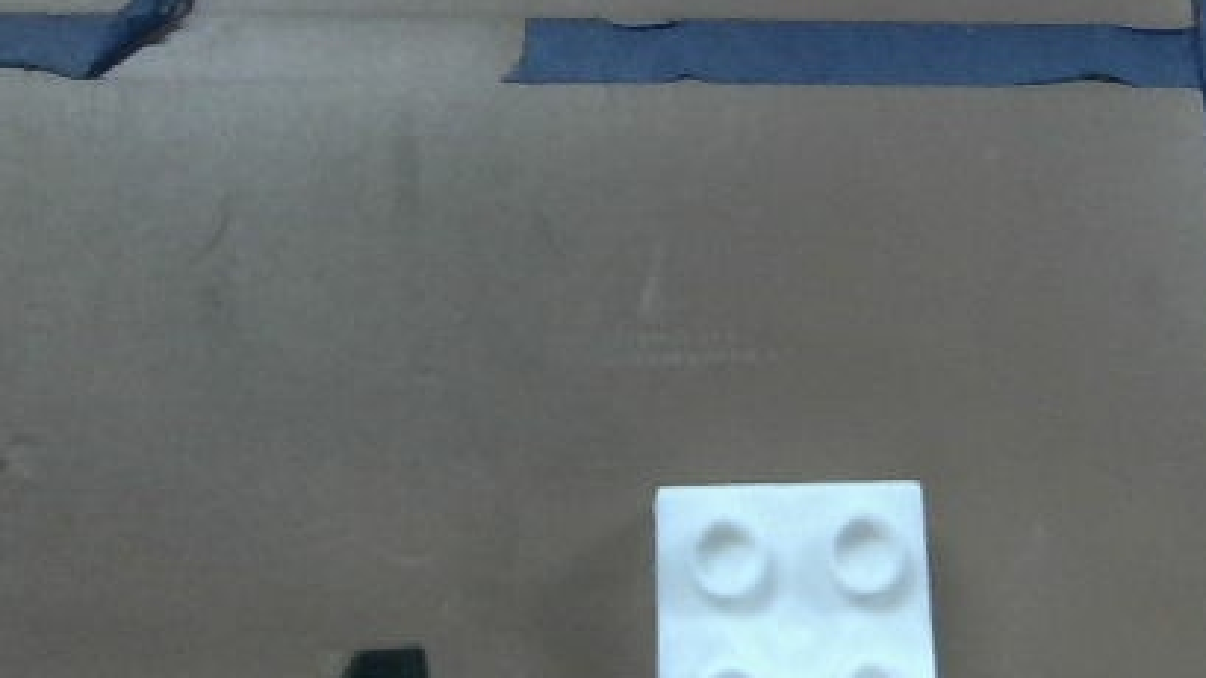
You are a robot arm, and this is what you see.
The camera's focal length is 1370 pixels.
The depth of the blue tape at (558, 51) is 0.20 m.
